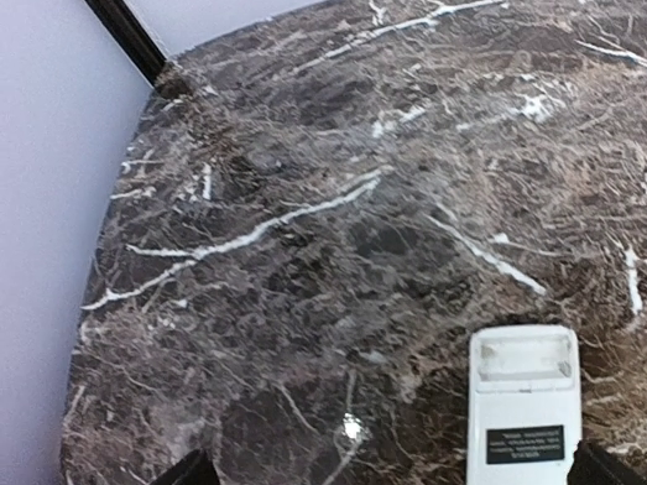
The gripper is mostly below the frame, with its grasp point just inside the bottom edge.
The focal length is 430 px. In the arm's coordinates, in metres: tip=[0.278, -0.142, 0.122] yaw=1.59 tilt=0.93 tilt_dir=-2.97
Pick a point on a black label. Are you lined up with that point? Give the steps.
Black label: pixel (523, 444)
Where the gripper would land if lowered straight down: (442, 467)
Gap right in the image ~ 0.040 m
Gap up in the image ~ 0.008 m
Image right, in the arm's axes = (cos(yaw), sin(yaw)) = (cos(1.59), sin(1.59)) = (-0.019, 1.000)
Image up, in the arm's axes = (-sin(yaw), cos(yaw)) = (-1.000, -0.019)
Move = gap right * image right + gap up * image up = 0.040 * (-0.019, 1.000) + 0.008 * (-1.000, -0.019) = (-0.009, 0.040) m
Goal = tip + move = (0.278, -0.142) + (-0.009, 0.040) = (0.269, -0.102) m
Distance to move = sqrt((-0.009)**2 + 0.040**2) = 0.041 m
Lined up (within 0.02 m)? 0.041 >= 0.02, so no
